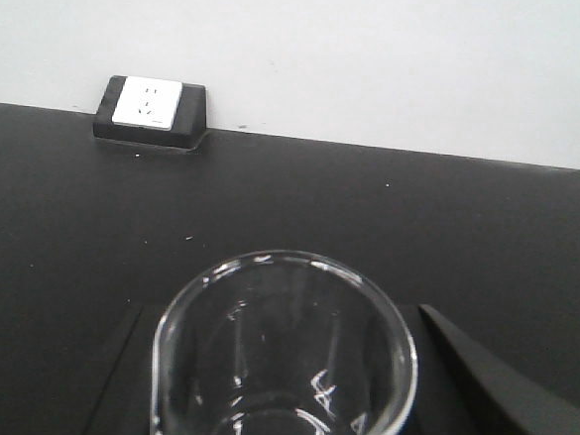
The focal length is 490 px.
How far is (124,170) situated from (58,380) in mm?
335

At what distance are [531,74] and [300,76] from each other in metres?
0.319

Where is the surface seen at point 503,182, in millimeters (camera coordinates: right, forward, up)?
(297, 699, 49)

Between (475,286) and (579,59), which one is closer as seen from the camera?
(475,286)

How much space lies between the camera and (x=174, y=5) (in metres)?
0.690

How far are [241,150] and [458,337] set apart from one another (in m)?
0.643

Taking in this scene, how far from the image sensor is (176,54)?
2.388ft

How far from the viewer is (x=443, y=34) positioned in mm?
672

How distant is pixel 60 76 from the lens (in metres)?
0.769

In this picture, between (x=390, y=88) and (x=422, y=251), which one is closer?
(x=422, y=251)

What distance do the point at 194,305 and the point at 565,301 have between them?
18.81 inches

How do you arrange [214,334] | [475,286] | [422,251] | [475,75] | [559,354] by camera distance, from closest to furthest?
[214,334] → [559,354] → [475,286] → [422,251] → [475,75]

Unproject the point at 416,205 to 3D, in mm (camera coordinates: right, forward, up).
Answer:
(159, 625, 15)

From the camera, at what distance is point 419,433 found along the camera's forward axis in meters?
0.081

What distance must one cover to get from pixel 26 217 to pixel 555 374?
0.531m

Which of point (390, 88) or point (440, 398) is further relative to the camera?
point (390, 88)

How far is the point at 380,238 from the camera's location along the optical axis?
55.5 centimetres

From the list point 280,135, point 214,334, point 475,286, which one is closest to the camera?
point 214,334

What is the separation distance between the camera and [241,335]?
118mm

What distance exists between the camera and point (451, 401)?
0.088 metres

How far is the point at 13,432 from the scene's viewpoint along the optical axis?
0.324 metres

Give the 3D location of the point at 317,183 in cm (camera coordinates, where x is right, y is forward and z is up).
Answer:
(3.6, 65.2, 4.5)

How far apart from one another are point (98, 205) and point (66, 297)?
0.517 ft
